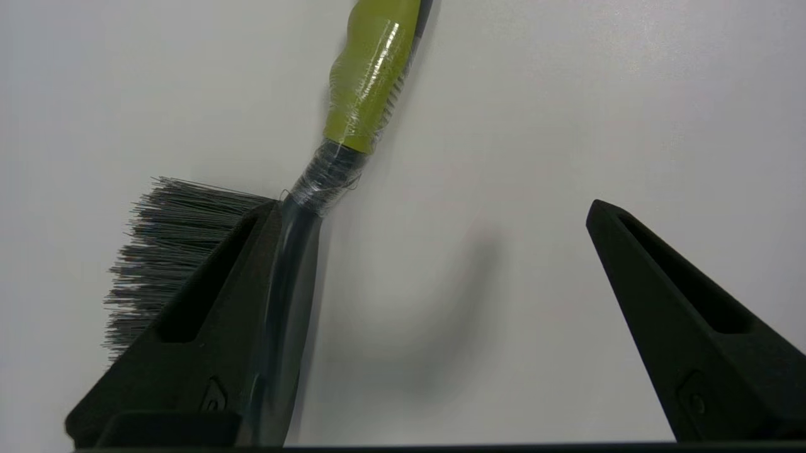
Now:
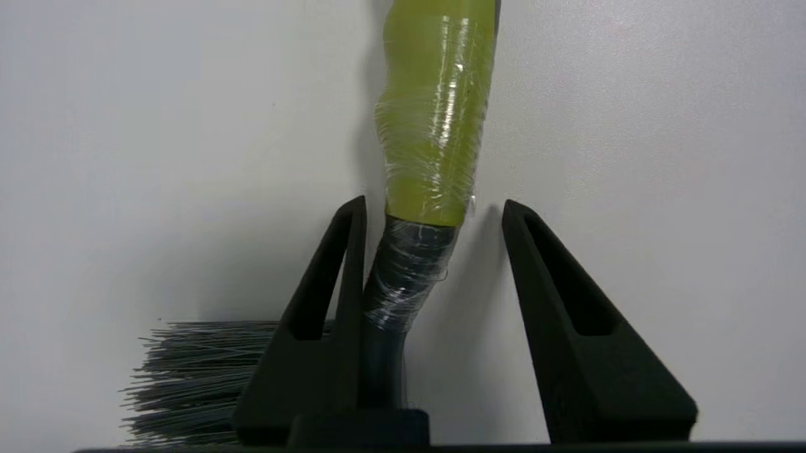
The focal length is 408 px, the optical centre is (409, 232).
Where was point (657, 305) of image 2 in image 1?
[563, 238]
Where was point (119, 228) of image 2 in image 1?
[181, 166]
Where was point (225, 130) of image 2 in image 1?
[257, 98]
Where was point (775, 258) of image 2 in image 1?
[650, 205]
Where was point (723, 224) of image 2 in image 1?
[611, 178]
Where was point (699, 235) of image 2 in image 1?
[594, 186]
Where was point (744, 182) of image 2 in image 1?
[626, 146]
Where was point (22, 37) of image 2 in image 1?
[127, 31]
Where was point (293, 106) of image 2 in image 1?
[305, 82]
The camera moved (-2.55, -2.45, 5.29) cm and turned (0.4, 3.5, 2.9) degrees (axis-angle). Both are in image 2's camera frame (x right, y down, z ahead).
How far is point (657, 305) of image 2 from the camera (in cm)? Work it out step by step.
Match in image 1: (563, 238)
Lens distortion: small
Corrected for the turn = (563, 238) rotated by (-0.4, -3.5, -2.9) degrees = (535, 234)
Disparity in x = 535 - 657 = -122 px
Pixels from centre = 535 - 409 = 126 px
Depth = (focal length * move right - pixels from centre * move ahead) / disparity = (408 * (-2.55) - 126 * 5.29) / (-122) = (-1040.4 - 666.54) / (-122) = -1706.94 / (-122) = 14.0 cm
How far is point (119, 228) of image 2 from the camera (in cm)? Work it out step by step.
Match in image 1: (181, 166)
Lens distortion: small
Corrected for the turn = (181, 166) rotated by (-0.4, -3.5, -2.9) degrees = (144, 179)
Disparity in y = 179 - 228 = -49 px
Pixels from centre = 179 - 232 = -53 px
Depth = (focal length * move down - pixels from centre * move ahead) / disparity = (408 * (-2.45) - (-53) * 5.29) / (-49) = (-999.6 - (-280.37)) / (-49) = -719.23 / (-49) = 14.7 cm
